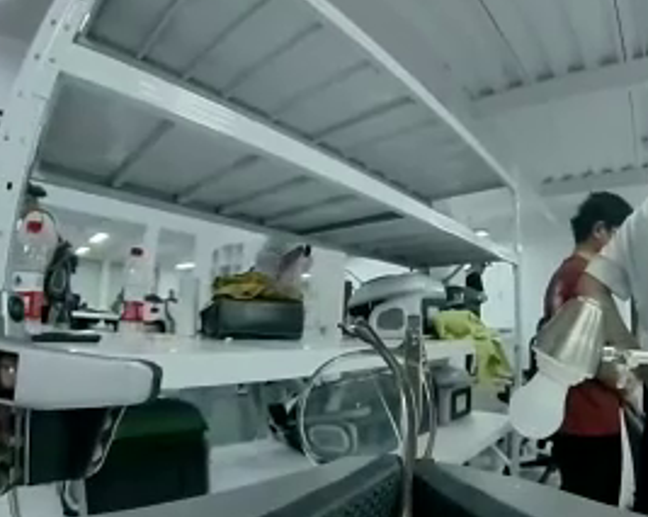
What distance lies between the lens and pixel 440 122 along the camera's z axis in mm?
1288

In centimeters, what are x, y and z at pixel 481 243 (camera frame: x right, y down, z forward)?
(63.6, -6.3, 139.3)

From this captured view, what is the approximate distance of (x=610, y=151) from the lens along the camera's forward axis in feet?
9.806

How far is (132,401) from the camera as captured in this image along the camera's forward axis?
0.197 metres

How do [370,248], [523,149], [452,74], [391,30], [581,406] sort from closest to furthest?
[581,406] < [370,248] < [391,30] < [452,74] < [523,149]

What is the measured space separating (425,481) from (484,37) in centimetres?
263.3

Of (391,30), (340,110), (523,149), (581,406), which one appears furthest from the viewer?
(523,149)

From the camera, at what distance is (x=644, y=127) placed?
245.6 cm

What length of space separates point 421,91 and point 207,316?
0.980 meters

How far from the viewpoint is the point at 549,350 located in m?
0.248

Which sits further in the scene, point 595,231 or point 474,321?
point 474,321

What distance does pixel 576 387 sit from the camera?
3.182 feet

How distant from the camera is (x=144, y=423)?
703 mm

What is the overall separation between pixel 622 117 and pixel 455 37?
178.3 centimetres

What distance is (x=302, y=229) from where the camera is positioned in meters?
1.460

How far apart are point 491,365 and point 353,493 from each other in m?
1.382

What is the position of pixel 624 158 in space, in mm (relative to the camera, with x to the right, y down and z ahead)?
(3195, -1141, 3061)

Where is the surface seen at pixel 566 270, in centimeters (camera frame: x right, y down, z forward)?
(85.5, 4.0, 111.5)

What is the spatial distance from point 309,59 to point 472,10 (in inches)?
58.10

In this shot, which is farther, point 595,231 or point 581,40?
point 581,40

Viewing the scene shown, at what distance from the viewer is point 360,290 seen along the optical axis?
1.503 m

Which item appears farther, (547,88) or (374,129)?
(547,88)

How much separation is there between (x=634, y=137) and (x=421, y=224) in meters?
3.182
